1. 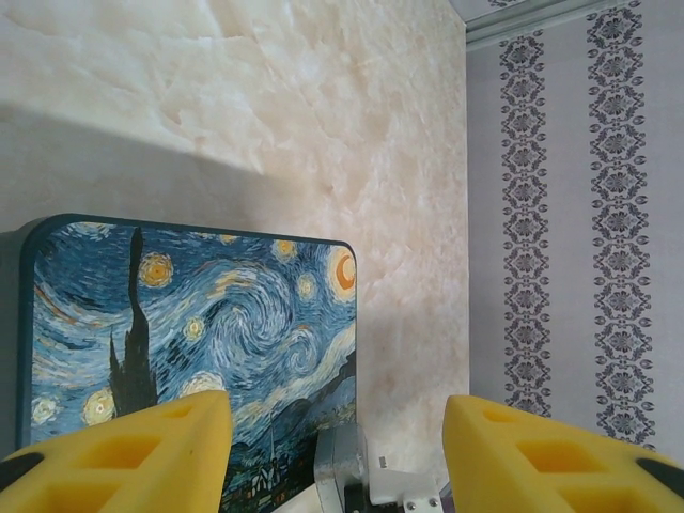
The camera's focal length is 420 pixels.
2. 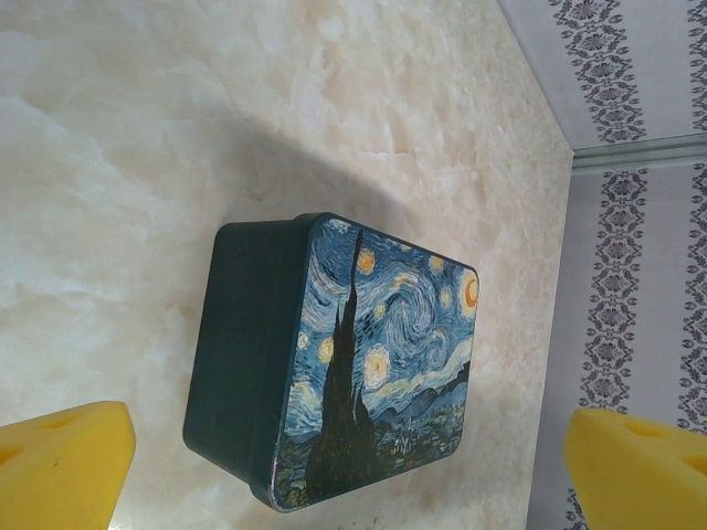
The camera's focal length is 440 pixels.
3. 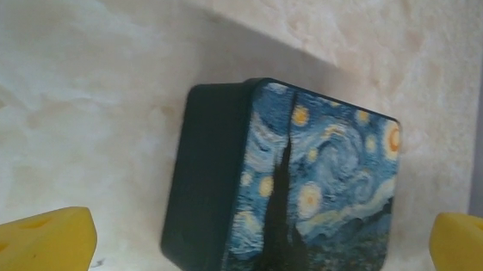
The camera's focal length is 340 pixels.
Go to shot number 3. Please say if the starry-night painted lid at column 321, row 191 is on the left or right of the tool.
right
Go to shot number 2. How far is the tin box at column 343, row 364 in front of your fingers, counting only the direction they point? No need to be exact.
9 cm
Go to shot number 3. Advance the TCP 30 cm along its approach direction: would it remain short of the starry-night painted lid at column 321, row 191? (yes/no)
no
